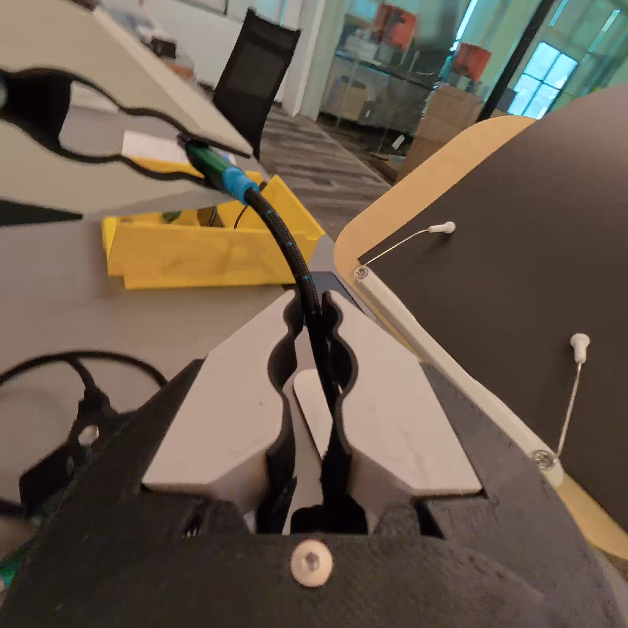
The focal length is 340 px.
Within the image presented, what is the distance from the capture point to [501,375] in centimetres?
24.5

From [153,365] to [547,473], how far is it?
37.3cm

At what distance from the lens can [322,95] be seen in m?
5.03

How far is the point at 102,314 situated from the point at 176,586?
0.45m

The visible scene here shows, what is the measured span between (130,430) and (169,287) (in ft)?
1.48

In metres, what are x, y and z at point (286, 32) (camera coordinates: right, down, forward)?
(-0.109, -1.077, 1.367)

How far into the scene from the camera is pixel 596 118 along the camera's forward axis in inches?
12.81

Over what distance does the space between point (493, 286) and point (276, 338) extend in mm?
236

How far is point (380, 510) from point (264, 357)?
0.156ft

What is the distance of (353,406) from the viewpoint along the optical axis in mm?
80

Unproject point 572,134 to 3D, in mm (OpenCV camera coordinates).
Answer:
(235, -161, 321)

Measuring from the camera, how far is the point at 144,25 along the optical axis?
2080 mm

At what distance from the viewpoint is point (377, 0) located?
462.2 centimetres

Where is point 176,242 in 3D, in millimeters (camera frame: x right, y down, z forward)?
(-174, -89, 436)

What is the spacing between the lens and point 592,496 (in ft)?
0.65

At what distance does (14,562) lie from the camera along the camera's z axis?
0.726ft

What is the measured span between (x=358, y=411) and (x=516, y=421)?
186 mm

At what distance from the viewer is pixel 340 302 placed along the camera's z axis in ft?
0.40
